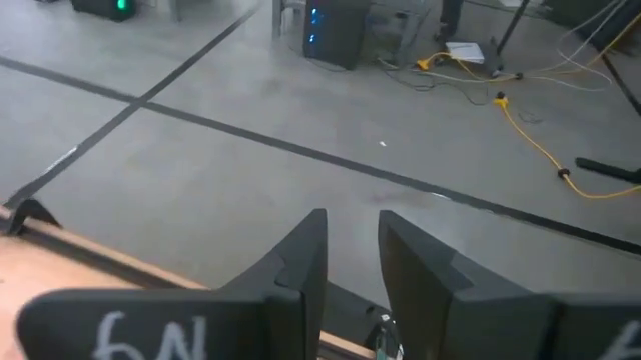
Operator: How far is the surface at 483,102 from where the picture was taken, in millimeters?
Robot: roughly 2765 millimeters
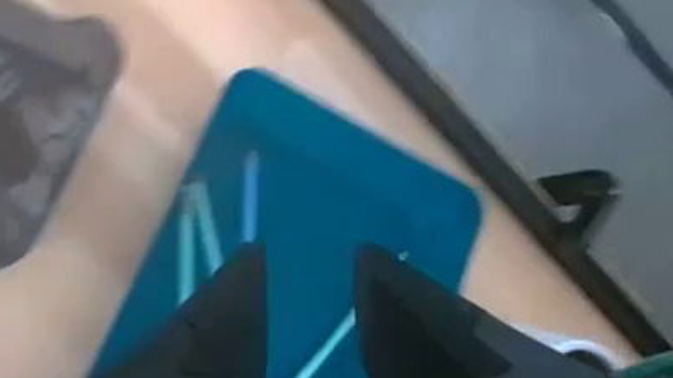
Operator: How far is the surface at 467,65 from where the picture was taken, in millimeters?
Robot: roughly 1590 millimeters
